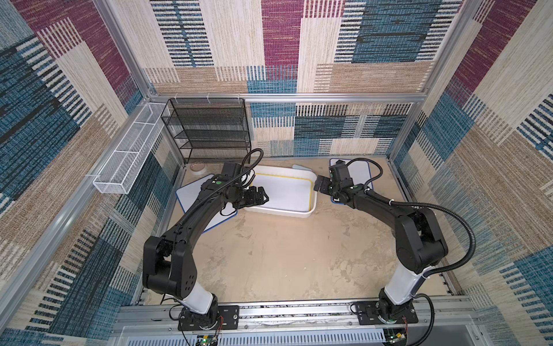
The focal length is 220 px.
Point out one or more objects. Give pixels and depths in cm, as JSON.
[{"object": "aluminium front rail", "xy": [328, 316], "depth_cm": 76.6}, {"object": "tape roll", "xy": [198, 168], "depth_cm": 118.5}]
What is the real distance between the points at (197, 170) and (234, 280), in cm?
61.0
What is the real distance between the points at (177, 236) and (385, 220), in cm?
51.1
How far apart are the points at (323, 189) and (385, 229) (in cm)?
35.2
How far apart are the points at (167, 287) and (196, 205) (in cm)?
18.7
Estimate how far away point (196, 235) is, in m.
0.500
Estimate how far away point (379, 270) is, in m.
0.856
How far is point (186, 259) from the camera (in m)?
0.441
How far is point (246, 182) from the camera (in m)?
0.743
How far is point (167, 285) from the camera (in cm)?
45.1
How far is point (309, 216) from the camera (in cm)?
98.2
